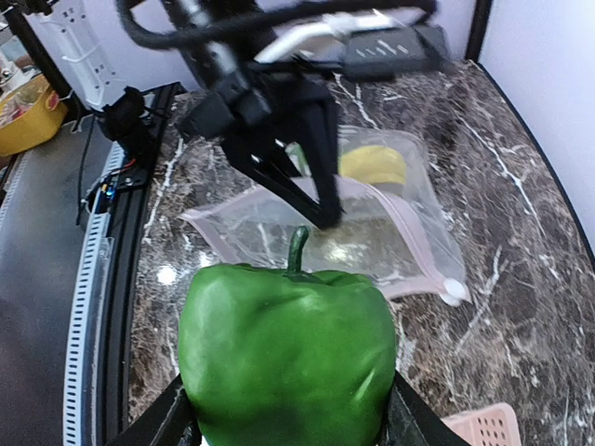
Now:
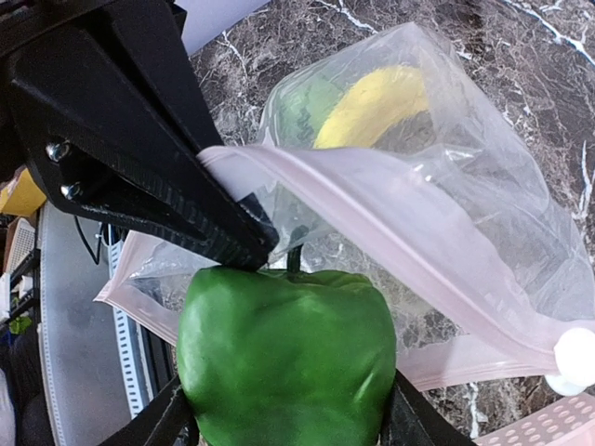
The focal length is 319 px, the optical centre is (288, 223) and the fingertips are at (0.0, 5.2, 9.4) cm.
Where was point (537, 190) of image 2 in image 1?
[459, 264]
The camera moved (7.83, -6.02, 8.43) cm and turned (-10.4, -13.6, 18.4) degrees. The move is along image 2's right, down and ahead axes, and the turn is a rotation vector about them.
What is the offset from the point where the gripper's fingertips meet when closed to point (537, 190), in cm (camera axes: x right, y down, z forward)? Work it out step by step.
In image 1: (459, 264)
Lens distortion: too large to triangulate
Depth by eye ~ 22.2 cm
Right of the camera ~ 22.1 cm
Down from the camera ~ -3.0 cm
Offset = (right, down, depth) - fingertips = (22.1, -3.0, 22.2) - (0.0, 5.2, 9.4) = (22.1, -8.2, 12.8) cm
Between the fingers? no
